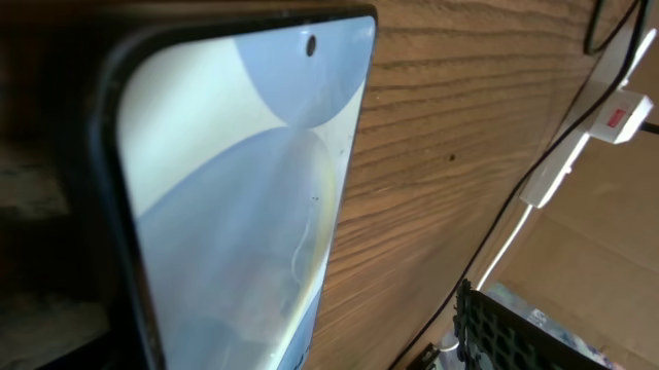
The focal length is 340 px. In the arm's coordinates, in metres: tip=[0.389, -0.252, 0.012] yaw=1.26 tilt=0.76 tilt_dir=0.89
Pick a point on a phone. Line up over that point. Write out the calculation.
Phone: pixel (202, 109)
Going straight down, the gripper lands at: (292, 268)
Gap right in the image ≈ -0.015 m
Gap up in the image ≈ 0.060 m
Image right, in the arm's axes = (cos(yaw), sin(yaw)) = (cos(1.26), sin(1.26)) = (0.306, 0.952)
Image up, in the arm's axes = (-sin(yaw), cos(yaw)) = (-0.952, 0.306)
Move = gap right × image right + gap up × image up = -0.015 × (0.306, 0.952) + 0.060 × (-0.952, 0.306) = (-0.062, 0.004) m
Goal = tip + move = (0.389, -0.252) + (-0.062, 0.004) = (0.327, -0.248) m
Distance to move = √((-0.062)² + 0.004²) = 0.062 m
Lined up before the move (within 0.02 m)? 0.062 ≥ 0.02, so no
